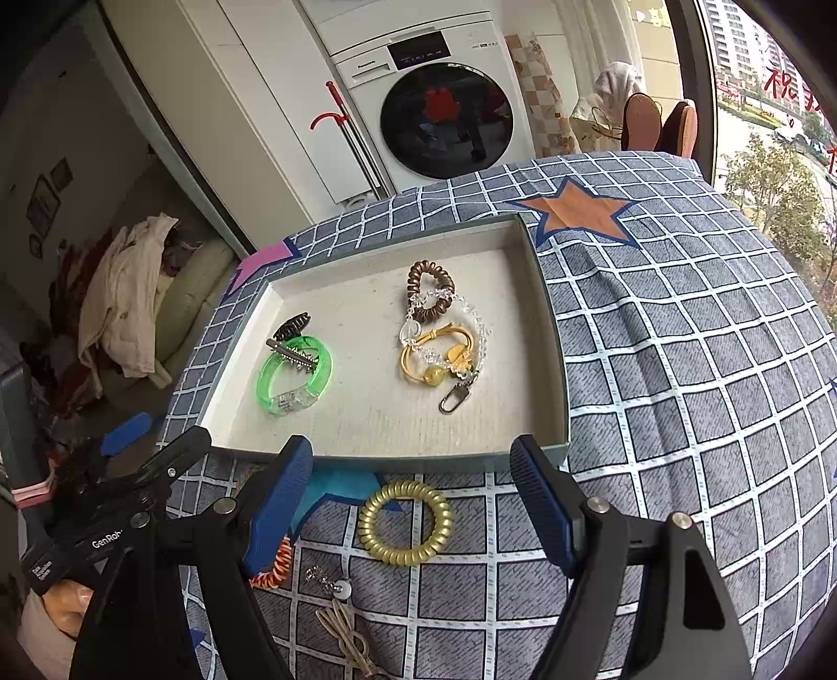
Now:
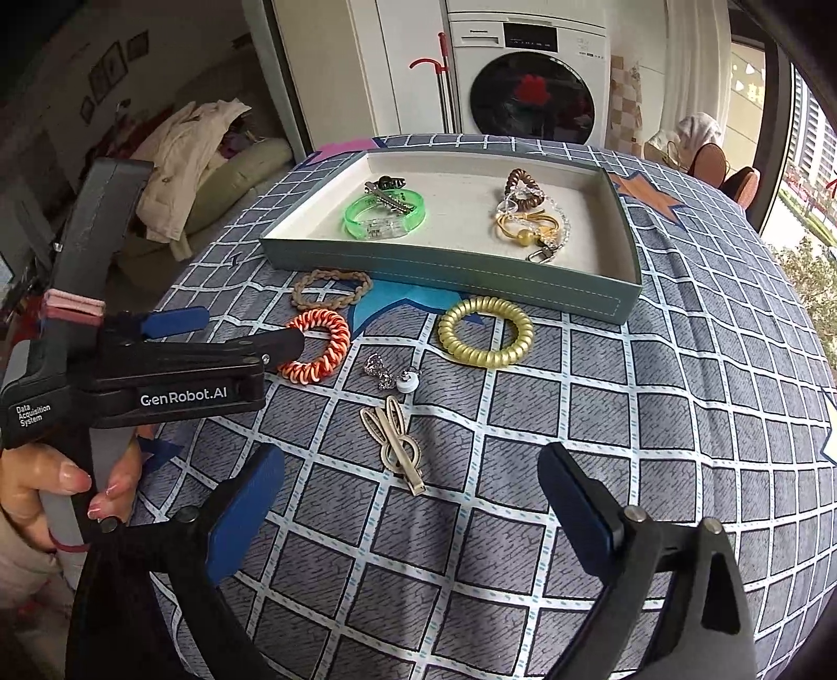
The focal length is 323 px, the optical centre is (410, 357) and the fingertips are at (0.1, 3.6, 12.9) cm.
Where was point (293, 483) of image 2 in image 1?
[287, 665]
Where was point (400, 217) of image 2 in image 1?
[308, 377]
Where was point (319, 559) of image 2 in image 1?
out of view
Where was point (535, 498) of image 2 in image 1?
[469, 671]
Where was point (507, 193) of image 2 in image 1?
[409, 306]
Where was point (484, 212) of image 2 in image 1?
[391, 339]
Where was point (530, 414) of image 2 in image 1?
[456, 603]
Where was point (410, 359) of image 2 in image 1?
[340, 567]
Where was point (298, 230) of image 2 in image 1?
[222, 422]
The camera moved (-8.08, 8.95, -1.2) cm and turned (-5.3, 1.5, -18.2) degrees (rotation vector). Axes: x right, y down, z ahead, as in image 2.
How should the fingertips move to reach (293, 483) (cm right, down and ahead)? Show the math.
Match in image 1: (287, 665)
Lens distortion: too large to triangulate
Depth ≈ 15.1 cm
Right of the camera ≈ -6.1 cm
Down from the camera ≈ 6.6 cm
From the fingertips = (right, down, depth) − fingertips = (-6.1, 6.6, 15.1) − (0.1, 3.6, 12.9) = (-6.2, 3.0, 2.2) cm
Would closing now pinch that exact spot? no
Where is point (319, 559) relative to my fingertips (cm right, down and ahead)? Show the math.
Match in image 1: out of view, so can't triangulate
Depth ≈ 12.6 cm
Right of the camera ≈ -4.3 cm
Down from the camera ≈ 9.6 cm
From the fingertips = (right, down, depth) − fingertips = (-4.3, 9.6, 12.6) − (0.1, 3.6, 12.9) = (-4.4, 6.0, -0.3) cm
Would closing now pinch that exact spot? no
